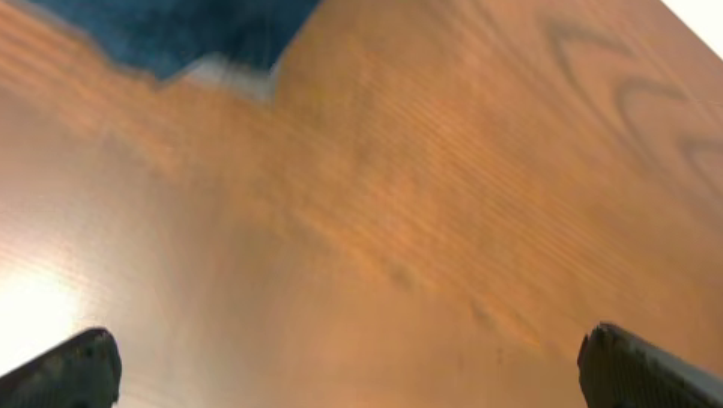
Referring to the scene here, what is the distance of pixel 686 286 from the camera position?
52.2cm

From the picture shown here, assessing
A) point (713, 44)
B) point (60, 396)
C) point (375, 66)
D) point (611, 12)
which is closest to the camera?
point (60, 396)

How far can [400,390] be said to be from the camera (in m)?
0.396

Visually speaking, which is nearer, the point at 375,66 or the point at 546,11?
the point at 375,66

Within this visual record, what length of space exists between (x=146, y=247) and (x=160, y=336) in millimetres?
59

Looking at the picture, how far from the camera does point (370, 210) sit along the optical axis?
36.9cm

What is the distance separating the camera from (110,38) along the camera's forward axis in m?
0.260

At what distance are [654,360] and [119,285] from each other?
30.4 centimetres

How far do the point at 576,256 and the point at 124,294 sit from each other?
37.9 cm

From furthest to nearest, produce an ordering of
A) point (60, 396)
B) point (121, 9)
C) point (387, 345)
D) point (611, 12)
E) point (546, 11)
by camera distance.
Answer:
point (611, 12)
point (546, 11)
point (387, 345)
point (121, 9)
point (60, 396)

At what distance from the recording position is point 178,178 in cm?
31.4

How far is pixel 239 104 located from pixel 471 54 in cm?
19.1

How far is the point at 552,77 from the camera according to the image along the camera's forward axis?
425 mm

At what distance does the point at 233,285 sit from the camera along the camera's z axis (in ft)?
1.098

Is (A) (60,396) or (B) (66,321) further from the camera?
(B) (66,321)

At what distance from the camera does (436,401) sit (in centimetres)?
41.1

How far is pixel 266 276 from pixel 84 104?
0.524ft

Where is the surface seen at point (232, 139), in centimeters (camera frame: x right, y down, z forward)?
(-8.7, -4.4, 32.4)

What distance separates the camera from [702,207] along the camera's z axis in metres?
0.519

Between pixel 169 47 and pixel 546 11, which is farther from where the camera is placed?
pixel 546 11

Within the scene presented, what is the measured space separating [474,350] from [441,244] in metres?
0.099

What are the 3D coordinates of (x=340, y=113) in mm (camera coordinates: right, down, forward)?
(-16, -66, 352)

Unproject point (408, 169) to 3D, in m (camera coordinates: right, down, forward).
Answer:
(0.036, -0.027, 0.378)
